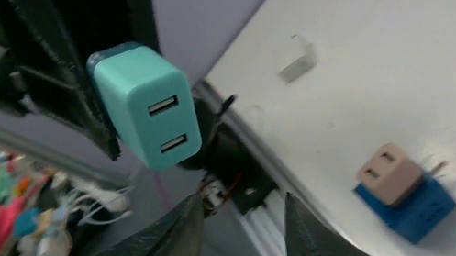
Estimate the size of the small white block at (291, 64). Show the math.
Physical size ≈ 7.5 cm
Endpoints: (281, 77), (309, 42)
Size in the image = sqrt((309 - 281)^2 + (77 - 42)^2) = 45 px
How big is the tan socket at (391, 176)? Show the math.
Physical size ≈ 4.4 cm
Endpoints: (372, 157), (409, 194)
Size in the image = sqrt((409 - 372)^2 + (194 - 157)^2) = 52 px
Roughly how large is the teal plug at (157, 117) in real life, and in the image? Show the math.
Physical size ≈ 5.4 cm
Endpoints: (123, 44), (178, 162)
Size in the image = sqrt((178 - 123)^2 + (162 - 44)^2) = 130 px
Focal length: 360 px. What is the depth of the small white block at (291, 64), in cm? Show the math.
Distance = focal length * physical size / size in the image = 360 * 7.5 / 45 = 60.0 cm
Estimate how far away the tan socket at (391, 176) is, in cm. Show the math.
Distance = focal length * physical size / size in the image = 360 * 4.4 / 52 = 30.5 cm
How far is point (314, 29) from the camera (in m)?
0.60
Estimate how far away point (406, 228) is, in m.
0.32
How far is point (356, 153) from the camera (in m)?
0.44
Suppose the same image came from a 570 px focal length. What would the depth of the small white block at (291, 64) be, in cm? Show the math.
Distance = focal length * physical size / size in the image = 570 * 7.5 / 45 = 95.0 cm
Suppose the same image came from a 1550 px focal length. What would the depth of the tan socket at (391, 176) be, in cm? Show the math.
Distance = focal length * physical size / size in the image = 1550 * 4.4 / 52 = 131.2 cm
